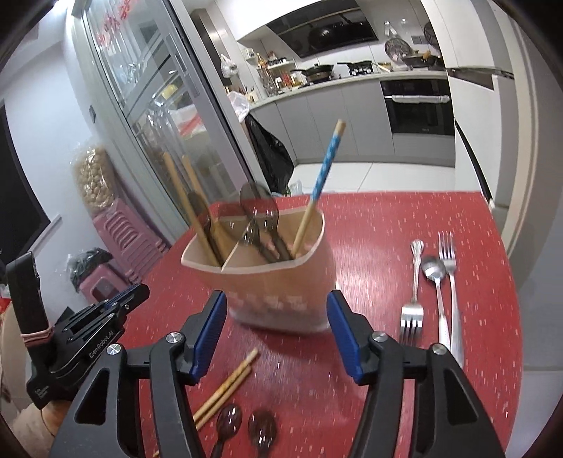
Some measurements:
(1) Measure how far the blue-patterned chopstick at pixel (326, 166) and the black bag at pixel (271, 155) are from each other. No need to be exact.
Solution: 776 millimeters.
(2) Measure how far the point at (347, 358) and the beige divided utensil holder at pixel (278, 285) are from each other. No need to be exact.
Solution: 113 millimeters.
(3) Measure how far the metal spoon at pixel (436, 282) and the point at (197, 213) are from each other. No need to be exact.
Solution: 312 millimeters.
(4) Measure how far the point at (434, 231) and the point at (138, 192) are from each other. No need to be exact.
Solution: 1341 millimeters.
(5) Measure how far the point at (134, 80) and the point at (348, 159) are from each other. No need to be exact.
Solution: 1798 millimeters.
